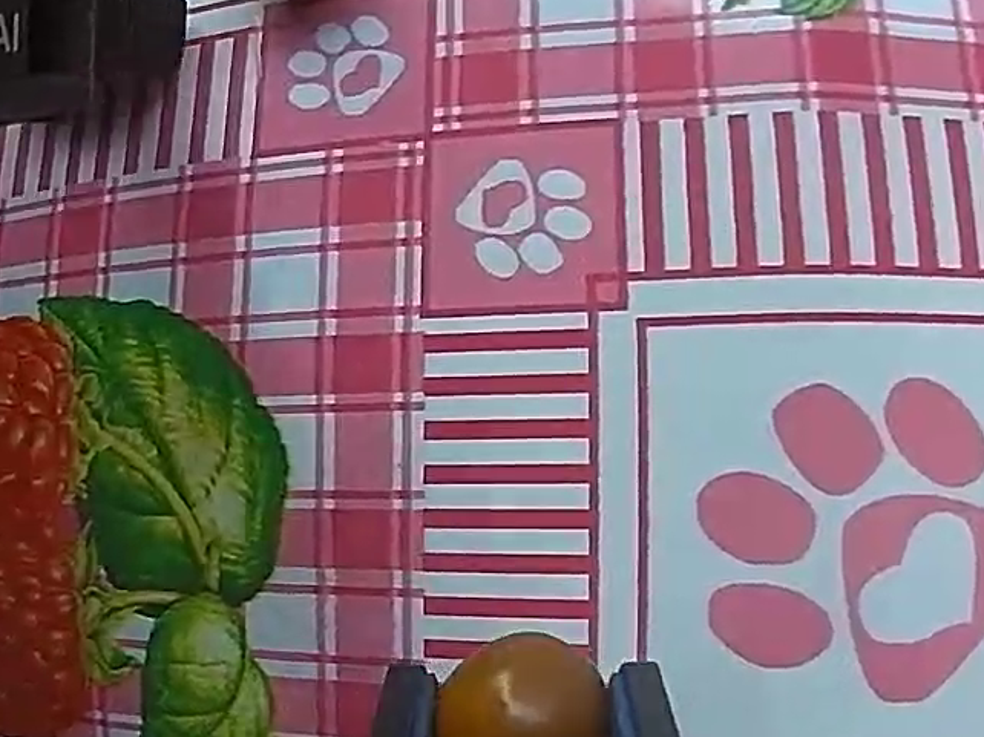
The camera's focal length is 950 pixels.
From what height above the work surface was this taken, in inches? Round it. The camera is at 5 inches.
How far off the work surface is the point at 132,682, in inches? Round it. Its height is 0 inches.
